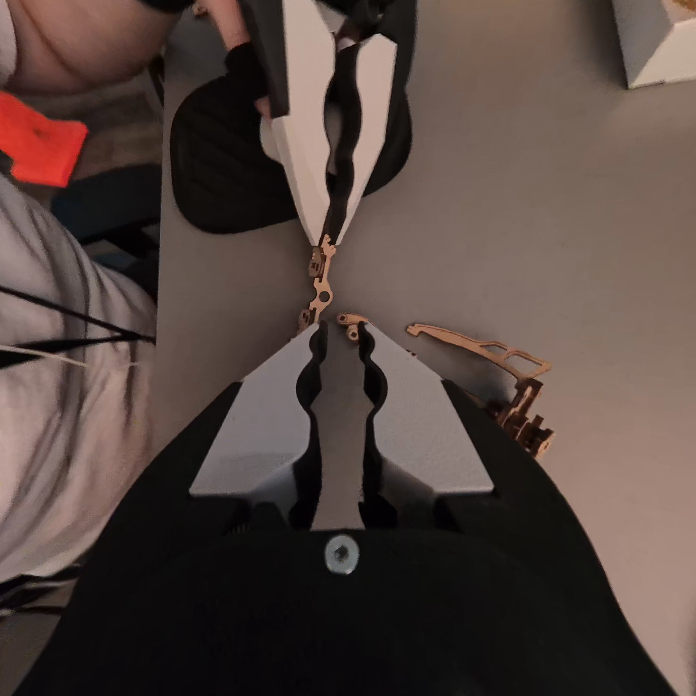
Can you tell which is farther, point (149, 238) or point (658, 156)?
point (149, 238)

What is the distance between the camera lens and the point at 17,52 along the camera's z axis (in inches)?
9.28

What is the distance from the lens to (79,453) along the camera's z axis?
0.838ft

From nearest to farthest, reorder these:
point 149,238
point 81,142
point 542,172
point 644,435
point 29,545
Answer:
point 644,435 → point 542,172 → point 29,545 → point 149,238 → point 81,142

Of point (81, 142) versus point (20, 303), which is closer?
point (20, 303)

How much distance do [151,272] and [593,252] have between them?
0.48 meters

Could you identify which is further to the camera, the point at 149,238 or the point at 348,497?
the point at 149,238

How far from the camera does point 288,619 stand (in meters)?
0.04

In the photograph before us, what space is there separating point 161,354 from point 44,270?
0.12 metres

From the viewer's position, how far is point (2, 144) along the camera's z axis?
3.780 feet

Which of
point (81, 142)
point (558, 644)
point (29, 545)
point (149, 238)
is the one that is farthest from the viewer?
point (81, 142)

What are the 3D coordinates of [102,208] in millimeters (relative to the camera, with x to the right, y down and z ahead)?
(-338, -192, 406)

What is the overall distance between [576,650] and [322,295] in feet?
0.61

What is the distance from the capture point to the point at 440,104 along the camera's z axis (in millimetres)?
210

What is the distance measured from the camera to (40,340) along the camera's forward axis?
21.6 cm

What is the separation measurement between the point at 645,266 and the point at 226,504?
239 millimetres

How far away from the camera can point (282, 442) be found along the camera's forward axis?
0.07 m

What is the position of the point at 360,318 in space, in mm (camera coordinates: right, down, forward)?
(7, -19, 189)

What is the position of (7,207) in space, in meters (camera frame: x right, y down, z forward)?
(-0.259, -0.107, 0.224)

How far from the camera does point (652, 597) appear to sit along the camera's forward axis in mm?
150

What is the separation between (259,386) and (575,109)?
260mm

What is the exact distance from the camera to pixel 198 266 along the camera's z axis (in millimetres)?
230

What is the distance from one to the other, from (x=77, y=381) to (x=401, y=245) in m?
0.29
